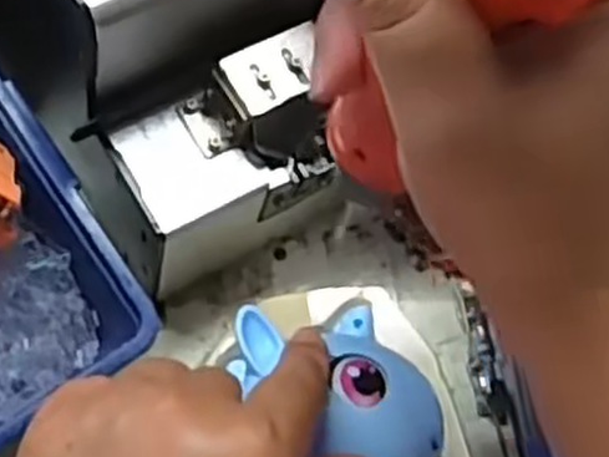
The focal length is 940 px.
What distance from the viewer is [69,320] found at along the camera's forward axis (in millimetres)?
366

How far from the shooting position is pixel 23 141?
14.12 inches

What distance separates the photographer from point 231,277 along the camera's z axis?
424 mm

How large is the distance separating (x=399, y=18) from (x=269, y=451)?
0.123 meters

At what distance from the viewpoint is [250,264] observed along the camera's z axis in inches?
16.84

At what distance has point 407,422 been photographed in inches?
12.89

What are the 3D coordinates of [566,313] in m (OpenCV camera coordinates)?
(0.058, 0.018, 0.225)

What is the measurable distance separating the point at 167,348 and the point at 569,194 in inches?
9.13

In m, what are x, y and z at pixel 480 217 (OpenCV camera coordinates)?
(0.038, -0.003, 0.214)

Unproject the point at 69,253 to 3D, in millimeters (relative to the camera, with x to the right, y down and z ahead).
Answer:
(-93, 10, 367)

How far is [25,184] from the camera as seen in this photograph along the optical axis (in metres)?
0.362

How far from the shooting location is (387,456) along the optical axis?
0.322m

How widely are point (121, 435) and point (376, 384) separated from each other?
10.4 cm

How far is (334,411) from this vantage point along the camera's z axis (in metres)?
0.317

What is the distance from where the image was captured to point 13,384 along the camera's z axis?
359 millimetres
